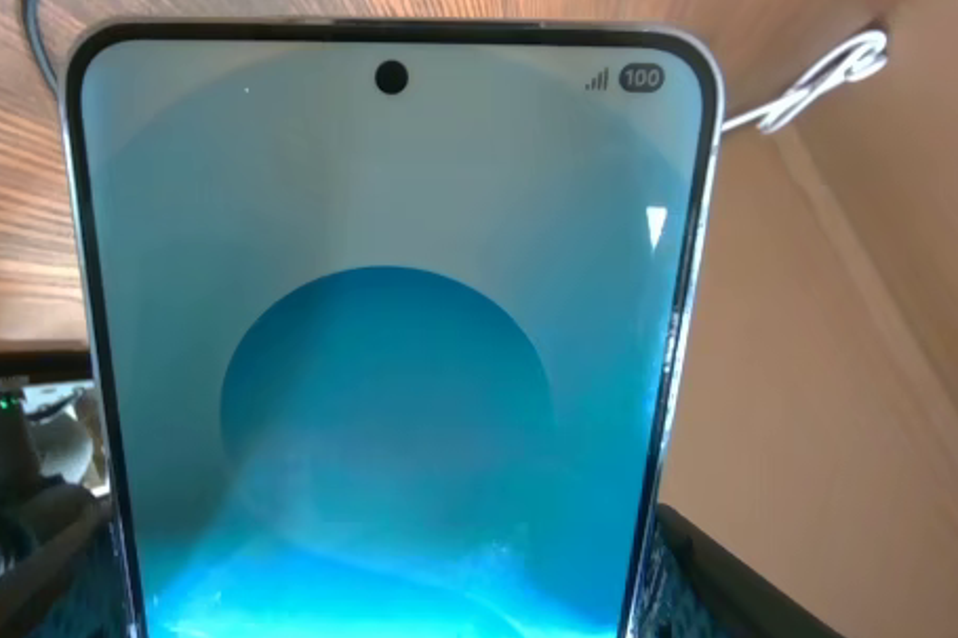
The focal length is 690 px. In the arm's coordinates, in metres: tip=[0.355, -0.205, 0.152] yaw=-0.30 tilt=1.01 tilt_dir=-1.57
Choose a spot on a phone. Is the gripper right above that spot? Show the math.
Phone: pixel (392, 198)
Going straight down, the gripper lands at: (384, 538)
Offset right in the image ≈ 0.018 m
Offset up in the image ≈ 0.027 m
Image right, in the arm's axes = (cos(yaw), sin(yaw)) = (cos(-0.30), sin(-0.30)) = (0.955, -0.296)
Image up, in the arm's axes = (-sin(yaw), cos(yaw)) = (0.296, 0.955)
Move = offset right × image right + offset up × image up = 0.018 × (0.955, -0.296) + 0.027 × (0.296, 0.955) = (0.025, 0.020) m
Goal = tip + move = (0.355, -0.205) + (0.025, 0.020) = (0.380, -0.185) m
Distance to move = √(0.025² + 0.020²) = 0.032 m
Lined up (within 0.02 m)? 0.032 ≥ 0.02, so no
